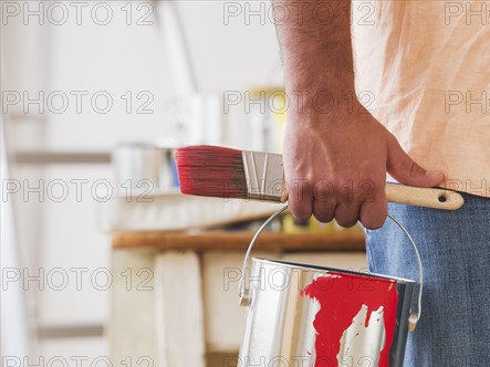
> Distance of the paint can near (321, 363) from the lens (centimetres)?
120.5 cm
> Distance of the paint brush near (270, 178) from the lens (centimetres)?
116.5 cm
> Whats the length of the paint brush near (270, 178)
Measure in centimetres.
26.1 cm
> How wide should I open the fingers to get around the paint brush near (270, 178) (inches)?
1.7 in
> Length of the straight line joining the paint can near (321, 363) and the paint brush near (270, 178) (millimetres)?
182 mm
